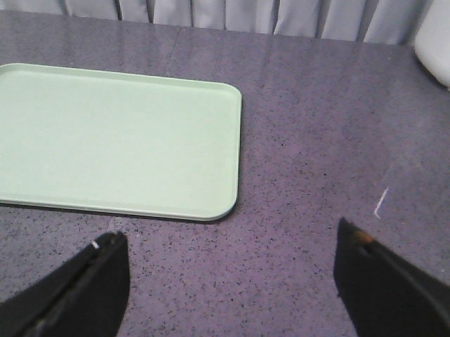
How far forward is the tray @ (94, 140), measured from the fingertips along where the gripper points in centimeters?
31.5 cm
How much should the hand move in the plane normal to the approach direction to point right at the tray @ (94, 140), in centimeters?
16.5 cm left / 5.8 cm down
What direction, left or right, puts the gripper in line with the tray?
left
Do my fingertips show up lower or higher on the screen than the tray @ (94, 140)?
lower
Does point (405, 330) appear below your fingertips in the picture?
yes
